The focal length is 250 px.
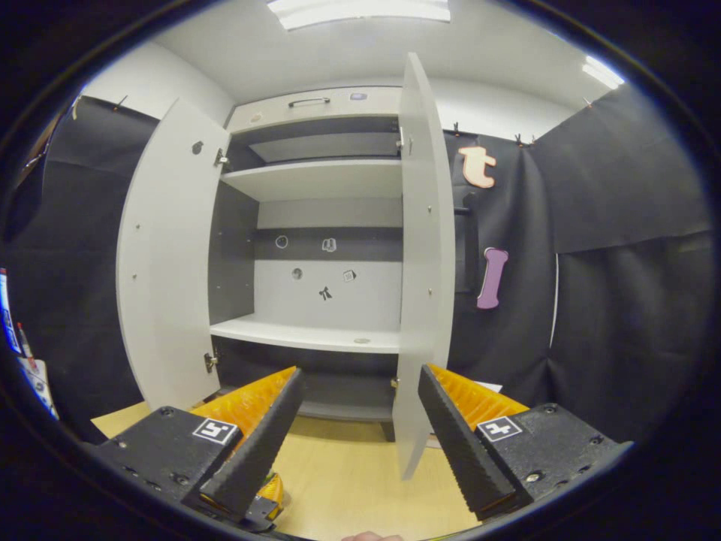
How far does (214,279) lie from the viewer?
0.51 meters

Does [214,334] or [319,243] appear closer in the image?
[214,334]

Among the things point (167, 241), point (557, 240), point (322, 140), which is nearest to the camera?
point (167, 241)

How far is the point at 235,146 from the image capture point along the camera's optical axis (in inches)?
19.32

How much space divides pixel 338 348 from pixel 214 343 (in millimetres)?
332

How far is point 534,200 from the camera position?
0.79 m

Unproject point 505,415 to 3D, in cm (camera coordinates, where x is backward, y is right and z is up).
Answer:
(-7.3, 6.5, -7.2)

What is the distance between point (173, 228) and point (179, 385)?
1.217 feet

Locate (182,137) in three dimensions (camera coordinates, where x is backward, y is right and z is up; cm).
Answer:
(-29.9, -34.4, 30.1)

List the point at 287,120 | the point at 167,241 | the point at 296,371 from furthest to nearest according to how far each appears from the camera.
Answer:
the point at 287,120, the point at 167,241, the point at 296,371

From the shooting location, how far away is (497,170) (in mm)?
839

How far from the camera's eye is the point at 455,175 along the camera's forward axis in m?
0.88

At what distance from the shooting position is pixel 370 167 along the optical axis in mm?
474

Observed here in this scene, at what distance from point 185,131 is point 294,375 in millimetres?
519

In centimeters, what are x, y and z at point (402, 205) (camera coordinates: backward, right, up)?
(-67.7, 12.3, 21.8)

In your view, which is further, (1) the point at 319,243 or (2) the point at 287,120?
(1) the point at 319,243

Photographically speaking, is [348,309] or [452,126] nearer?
[348,309]

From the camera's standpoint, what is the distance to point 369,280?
691mm

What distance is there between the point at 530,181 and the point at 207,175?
3.860 feet

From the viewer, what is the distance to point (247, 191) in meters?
0.60

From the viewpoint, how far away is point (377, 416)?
0.46 metres

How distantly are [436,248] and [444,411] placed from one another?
0.530 ft

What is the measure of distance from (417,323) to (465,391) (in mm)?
176
